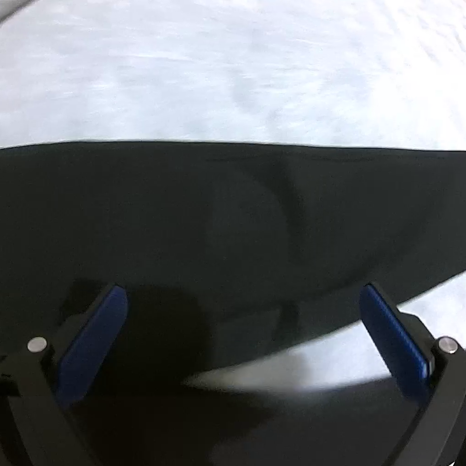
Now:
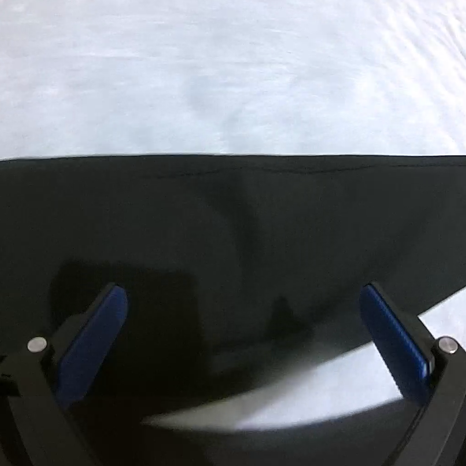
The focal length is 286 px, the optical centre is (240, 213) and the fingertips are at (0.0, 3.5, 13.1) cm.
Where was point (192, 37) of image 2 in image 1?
[232, 45]
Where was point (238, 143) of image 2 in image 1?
[279, 135]
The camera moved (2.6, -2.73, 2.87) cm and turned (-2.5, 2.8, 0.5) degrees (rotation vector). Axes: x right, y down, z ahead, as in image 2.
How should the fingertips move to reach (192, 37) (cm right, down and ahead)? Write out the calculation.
Match in image 1: (232, 45)
Lens distortion: too large to triangulate
Estimated depth ~ 26.2 cm
Right of the camera ~ -5.1 cm
Down from the camera ~ -18.9 cm
Offset = (right, down, depth) - fingertips = (-5.1, -18.9, 26.2) - (0.0, 3.5, 13.1) = (-5.1, -22.4, 13.1) cm
If I closed now, would that point be between the fingertips? no
